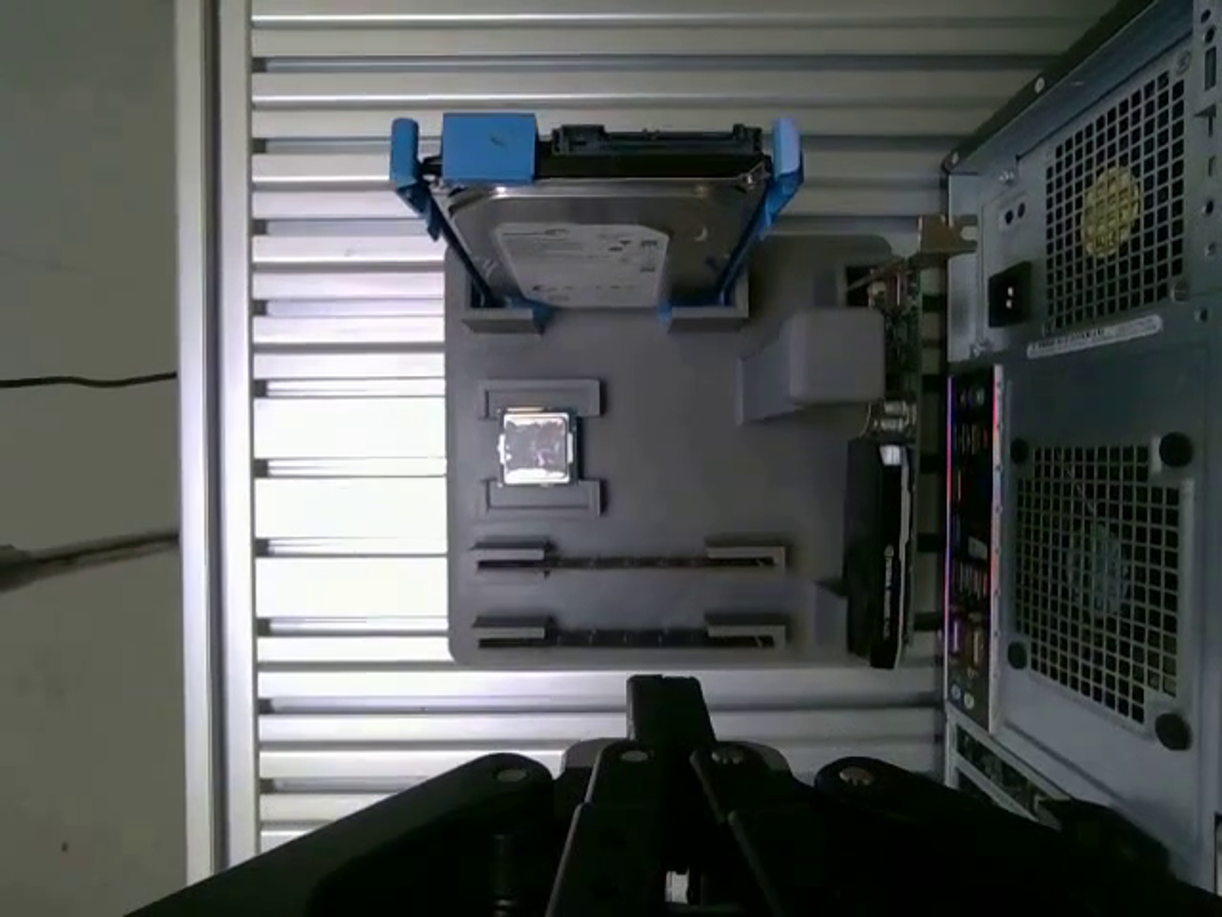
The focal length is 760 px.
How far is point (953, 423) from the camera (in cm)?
35.3
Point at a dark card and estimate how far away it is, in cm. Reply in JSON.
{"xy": [879, 554], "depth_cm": 29.4}
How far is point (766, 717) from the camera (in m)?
0.37
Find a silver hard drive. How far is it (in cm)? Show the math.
Pixel: (602, 237)
Opposite edges: (420, 212), (771, 222)
Size in the image = √((771 − 420)² + (222 − 212)²) = 351 px
Real size ≈ 11.1 cm
Depth = focal length × real size / size in the image = 760 × 11.1 / 351 = 24.0 cm
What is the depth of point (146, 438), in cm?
116.0
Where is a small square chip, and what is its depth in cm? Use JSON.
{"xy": [537, 449], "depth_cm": 35.0}
